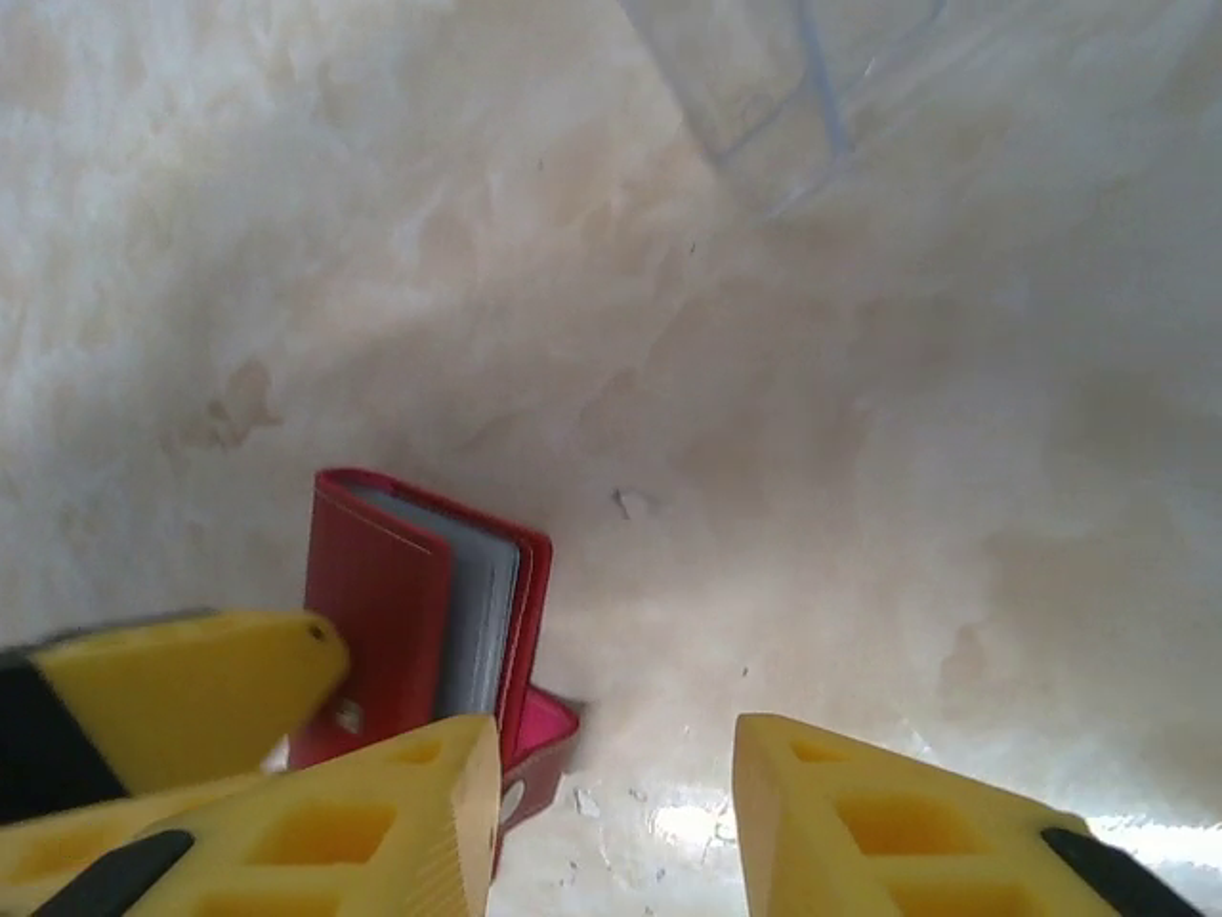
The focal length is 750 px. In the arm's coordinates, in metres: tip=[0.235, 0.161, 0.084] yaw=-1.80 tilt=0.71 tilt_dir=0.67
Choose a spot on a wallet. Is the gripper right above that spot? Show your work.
Wallet: pixel (430, 587)
Spot straight below the gripper: (814, 626)
Error right in the picture ≈ -0.078 m
Error up in the picture ≈ 0.005 m
Picture right, in the arm's axes = (cos(yaw), sin(yaw)) = (cos(-1.80), sin(-1.80)) = (-0.227, -0.974)
Picture up, in the arm's axes = (-sin(yaw), cos(yaw)) = (0.974, -0.227)
Move = error right × picture right + error up × picture up = -0.078 × (-0.227, -0.974) + 0.005 × (0.974, -0.227) = (0.023, 0.075) m
New position = tip + move = (0.235, 0.161) + (0.023, 0.075) = (0.258, 0.236) m
Length of the move = √(0.023² + 0.075²) = 0.078 m
Lined up (within 0.02 m)? 0.078 ≥ 0.02, so no
